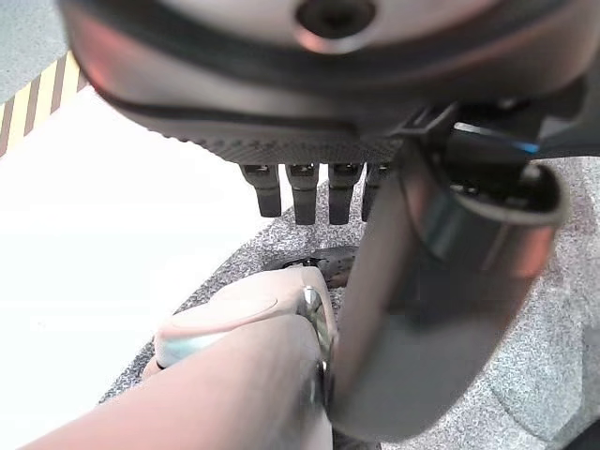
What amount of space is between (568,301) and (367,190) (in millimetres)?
605

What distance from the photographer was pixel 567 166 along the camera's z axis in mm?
547

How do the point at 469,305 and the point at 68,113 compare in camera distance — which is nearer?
the point at 469,305

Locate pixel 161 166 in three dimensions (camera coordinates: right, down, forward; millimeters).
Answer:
(-265, -122, 492)

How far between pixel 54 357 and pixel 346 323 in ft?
1.899

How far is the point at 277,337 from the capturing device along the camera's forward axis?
0.370ft

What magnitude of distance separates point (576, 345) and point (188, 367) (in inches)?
27.49

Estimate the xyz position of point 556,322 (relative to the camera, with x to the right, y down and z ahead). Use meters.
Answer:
(0.451, 0.160, 0.526)

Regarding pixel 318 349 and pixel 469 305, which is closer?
pixel 469 305

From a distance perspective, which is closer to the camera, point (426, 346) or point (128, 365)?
point (426, 346)

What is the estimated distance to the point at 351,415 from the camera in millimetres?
106

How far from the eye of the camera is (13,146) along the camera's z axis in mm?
493

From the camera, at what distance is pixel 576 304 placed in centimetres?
52.9

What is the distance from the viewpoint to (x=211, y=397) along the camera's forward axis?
0.091 meters

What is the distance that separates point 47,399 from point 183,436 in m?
0.577

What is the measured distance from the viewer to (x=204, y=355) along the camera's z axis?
0.391 feet

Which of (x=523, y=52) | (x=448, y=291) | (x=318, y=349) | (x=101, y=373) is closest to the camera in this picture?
(x=523, y=52)

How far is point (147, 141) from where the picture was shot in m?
0.494

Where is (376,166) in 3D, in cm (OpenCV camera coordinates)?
(2.3, -2.6, 10.4)

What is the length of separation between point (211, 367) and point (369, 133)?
0.327 feet

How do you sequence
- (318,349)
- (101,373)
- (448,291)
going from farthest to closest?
(101,373) → (318,349) → (448,291)

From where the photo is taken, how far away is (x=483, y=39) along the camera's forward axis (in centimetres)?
4.3

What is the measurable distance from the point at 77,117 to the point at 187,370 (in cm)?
59.1
